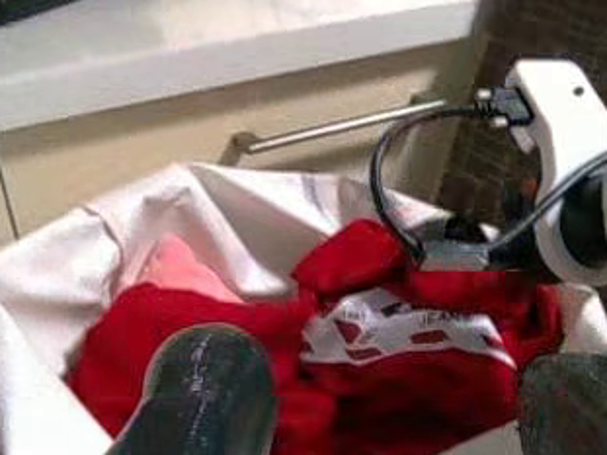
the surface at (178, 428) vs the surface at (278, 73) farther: The surface at (278, 73)
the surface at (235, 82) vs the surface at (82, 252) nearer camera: The surface at (82, 252)
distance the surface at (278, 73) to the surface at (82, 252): 0.246 meters
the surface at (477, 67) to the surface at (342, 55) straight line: 0.145 meters
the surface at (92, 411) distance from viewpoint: 0.423 meters
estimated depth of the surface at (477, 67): 0.734 meters
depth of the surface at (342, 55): 0.664 meters
